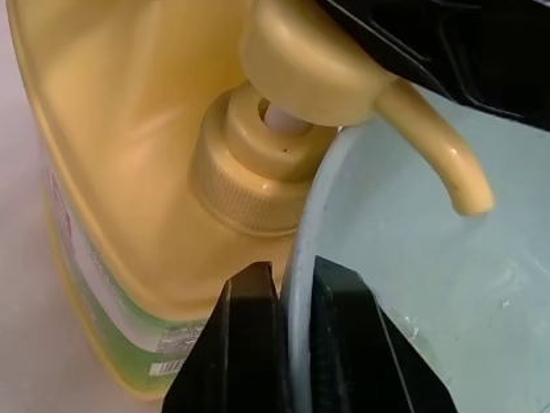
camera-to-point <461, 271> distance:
134 mm
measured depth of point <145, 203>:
121 mm
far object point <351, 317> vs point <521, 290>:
point <521, 290>
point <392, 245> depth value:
123 mm
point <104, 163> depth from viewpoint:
121 mm
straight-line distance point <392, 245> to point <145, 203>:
59 mm
